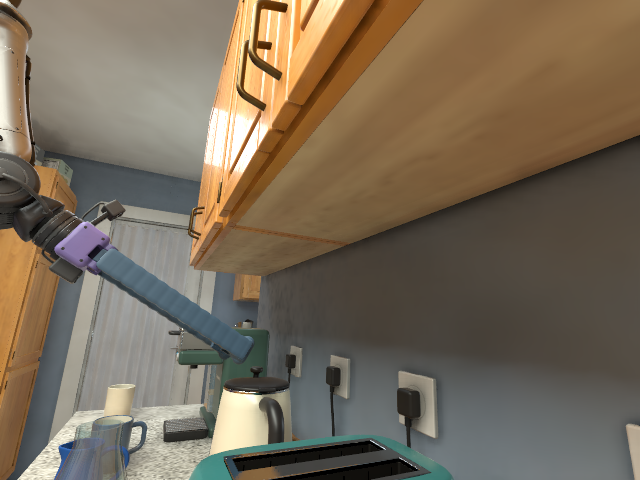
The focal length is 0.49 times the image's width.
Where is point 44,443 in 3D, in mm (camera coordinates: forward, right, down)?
(2451, -2066, 1526)

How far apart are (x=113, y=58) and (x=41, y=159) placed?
122.0cm

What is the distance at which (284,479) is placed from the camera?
0.299 m

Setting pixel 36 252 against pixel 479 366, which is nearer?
pixel 479 366

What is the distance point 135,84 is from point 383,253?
2.033 m

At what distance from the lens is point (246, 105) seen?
54.2 cm

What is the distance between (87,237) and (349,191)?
1.263 feet

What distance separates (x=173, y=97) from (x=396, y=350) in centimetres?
212.7

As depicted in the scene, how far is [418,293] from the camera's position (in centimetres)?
57.0

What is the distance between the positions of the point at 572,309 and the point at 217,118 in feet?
3.516

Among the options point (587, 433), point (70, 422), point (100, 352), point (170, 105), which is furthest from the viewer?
point (100, 352)

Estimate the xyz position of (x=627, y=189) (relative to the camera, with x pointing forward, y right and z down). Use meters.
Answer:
(0.324, 0.305, -0.050)

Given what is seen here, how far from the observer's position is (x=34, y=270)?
2.135m

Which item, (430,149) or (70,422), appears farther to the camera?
(70,422)

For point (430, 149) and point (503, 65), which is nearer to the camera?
point (503, 65)

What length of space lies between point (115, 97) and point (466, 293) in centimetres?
243.2

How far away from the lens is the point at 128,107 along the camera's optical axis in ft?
7.185

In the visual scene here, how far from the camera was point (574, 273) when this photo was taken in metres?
0.356

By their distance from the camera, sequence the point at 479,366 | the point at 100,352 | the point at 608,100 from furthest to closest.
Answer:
the point at 100,352
the point at 479,366
the point at 608,100

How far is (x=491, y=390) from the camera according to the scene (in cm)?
42.3

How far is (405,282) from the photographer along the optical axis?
0.605m

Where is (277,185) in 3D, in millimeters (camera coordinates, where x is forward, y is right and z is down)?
(477, -62, -79)

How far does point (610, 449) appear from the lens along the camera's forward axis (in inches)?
12.13
